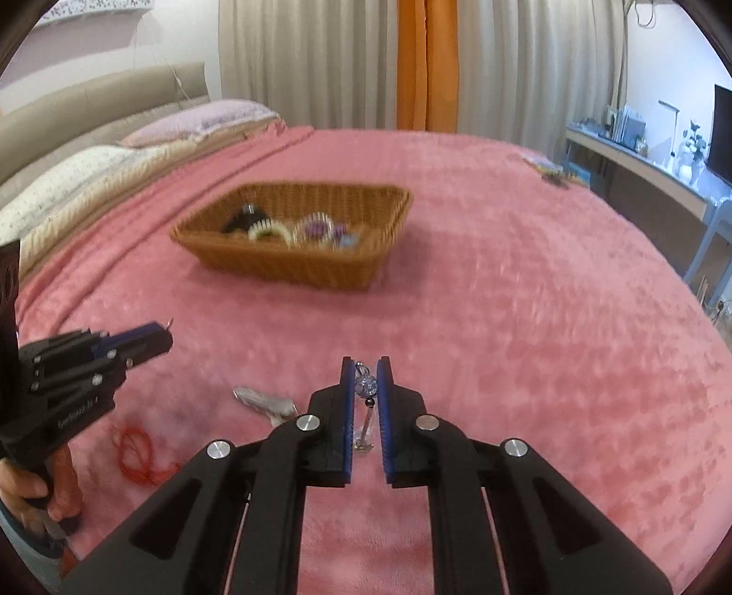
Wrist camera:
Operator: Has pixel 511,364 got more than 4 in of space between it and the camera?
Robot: yes
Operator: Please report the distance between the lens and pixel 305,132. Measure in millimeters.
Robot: 1142 mm
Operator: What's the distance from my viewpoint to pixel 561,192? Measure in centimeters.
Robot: 59.8 cm
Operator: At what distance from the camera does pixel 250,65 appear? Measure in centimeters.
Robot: 153.1 cm
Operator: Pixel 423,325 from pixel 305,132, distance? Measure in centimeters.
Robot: 122.6 cm
